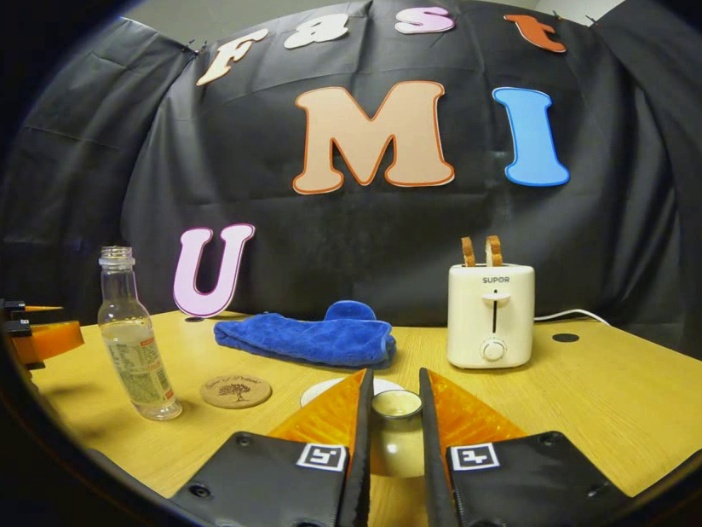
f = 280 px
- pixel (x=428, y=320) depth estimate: 613 mm
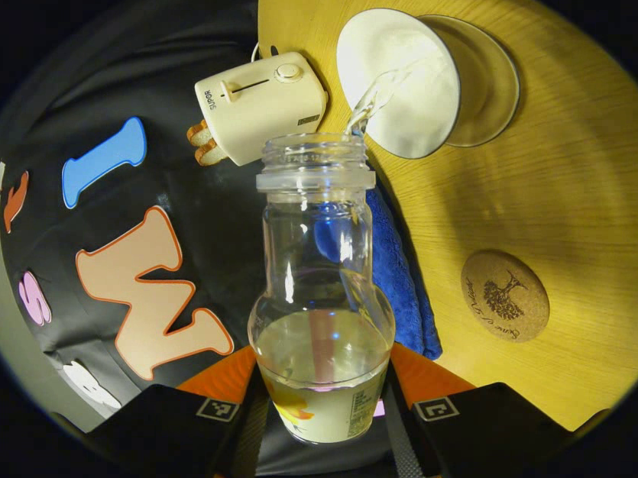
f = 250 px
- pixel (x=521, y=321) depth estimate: 148 mm
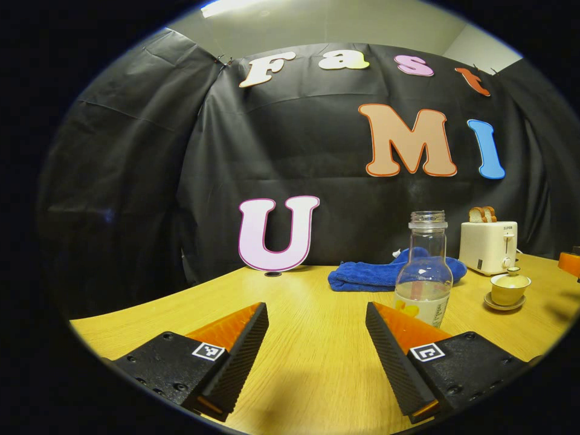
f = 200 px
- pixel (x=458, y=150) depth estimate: 473 mm
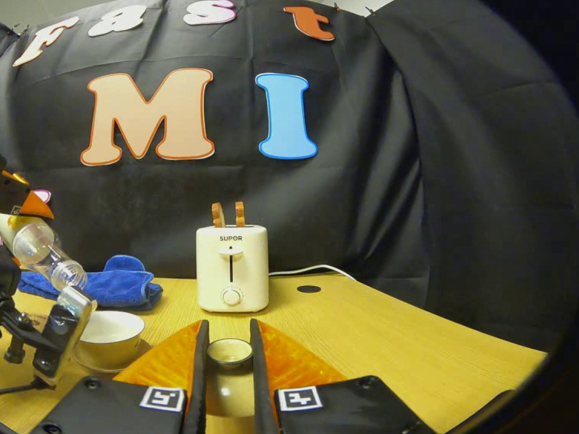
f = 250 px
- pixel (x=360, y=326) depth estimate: 350 mm
